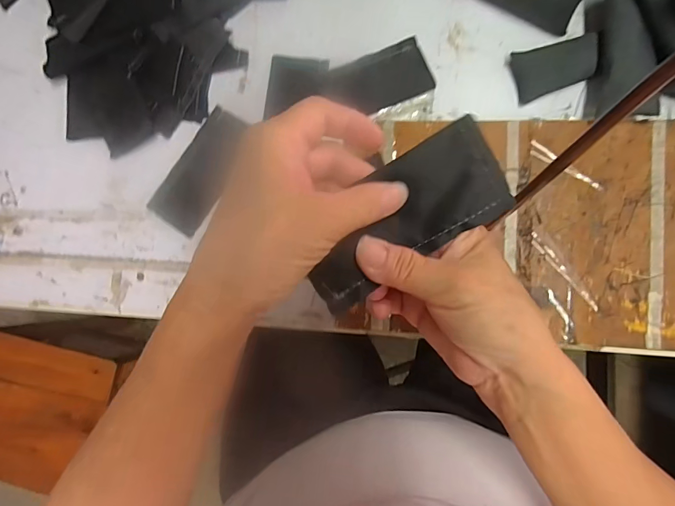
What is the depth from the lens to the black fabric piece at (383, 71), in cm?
35.5
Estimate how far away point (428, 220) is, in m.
0.205
